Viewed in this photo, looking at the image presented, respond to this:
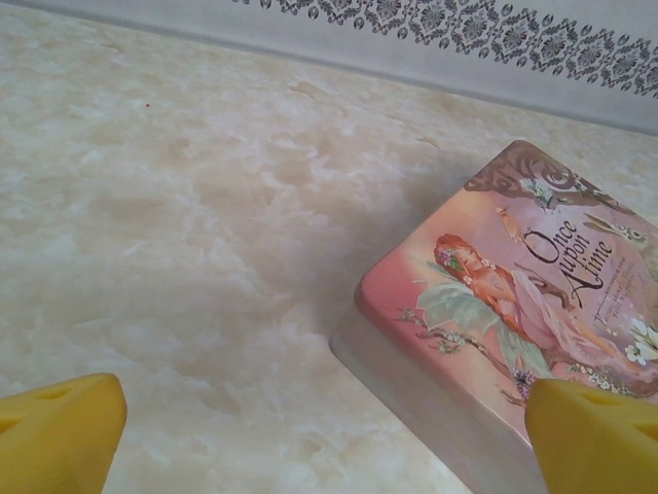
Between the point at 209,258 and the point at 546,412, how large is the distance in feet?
0.880

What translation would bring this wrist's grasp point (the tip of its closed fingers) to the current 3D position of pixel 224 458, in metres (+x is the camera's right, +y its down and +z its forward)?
(-0.059, 0.090, 0.145)

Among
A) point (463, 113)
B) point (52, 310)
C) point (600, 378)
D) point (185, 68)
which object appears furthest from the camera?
point (463, 113)

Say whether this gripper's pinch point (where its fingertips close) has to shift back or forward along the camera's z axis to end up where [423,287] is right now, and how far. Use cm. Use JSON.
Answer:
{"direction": "forward", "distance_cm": 14.4}

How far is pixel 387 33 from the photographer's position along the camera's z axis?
0.526 metres

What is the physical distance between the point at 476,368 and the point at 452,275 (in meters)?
0.059

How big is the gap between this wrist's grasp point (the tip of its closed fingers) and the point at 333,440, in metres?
0.187

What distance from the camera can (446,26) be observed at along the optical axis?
52.2cm

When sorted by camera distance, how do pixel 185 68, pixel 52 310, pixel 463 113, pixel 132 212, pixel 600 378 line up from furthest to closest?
pixel 463 113 → pixel 185 68 → pixel 132 212 → pixel 52 310 → pixel 600 378

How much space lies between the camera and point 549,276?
0.879 feet

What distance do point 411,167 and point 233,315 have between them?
10.05 inches

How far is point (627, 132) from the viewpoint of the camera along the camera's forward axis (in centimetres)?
60.2

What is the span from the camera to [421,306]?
9.04 inches

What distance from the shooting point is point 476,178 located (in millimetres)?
310

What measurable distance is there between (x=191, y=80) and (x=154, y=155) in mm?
124

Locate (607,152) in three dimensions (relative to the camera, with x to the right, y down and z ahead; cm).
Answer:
(39.4, -13.5, 55.3)

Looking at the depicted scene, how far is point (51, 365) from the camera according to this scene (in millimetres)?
247

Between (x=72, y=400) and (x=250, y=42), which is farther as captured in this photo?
(x=250, y=42)

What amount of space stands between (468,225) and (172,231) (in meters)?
0.225

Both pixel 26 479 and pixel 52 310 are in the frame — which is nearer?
pixel 26 479

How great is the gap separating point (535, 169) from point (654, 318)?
139mm

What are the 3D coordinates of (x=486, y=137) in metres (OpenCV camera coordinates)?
(0.207, -0.142, 0.505)

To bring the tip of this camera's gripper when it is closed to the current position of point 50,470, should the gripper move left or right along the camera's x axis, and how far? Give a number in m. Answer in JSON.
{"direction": "left", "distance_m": 0.049}

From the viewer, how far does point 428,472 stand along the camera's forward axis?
260mm

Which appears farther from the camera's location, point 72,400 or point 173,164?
point 173,164

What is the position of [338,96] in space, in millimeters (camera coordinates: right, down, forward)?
(20, -185, 484)

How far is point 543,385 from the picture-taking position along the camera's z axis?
0.089 meters
